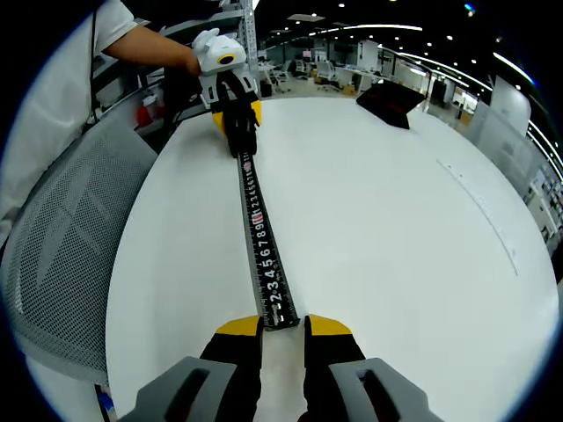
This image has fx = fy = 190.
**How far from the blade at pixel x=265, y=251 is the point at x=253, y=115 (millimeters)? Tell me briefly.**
Just about 228 millimetres.

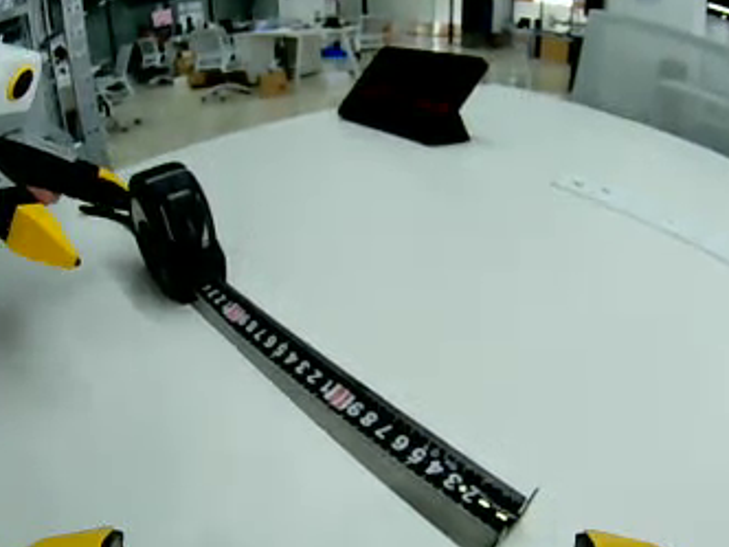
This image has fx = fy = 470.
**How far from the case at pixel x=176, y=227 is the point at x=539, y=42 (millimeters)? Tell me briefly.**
Just about 5909 millimetres.

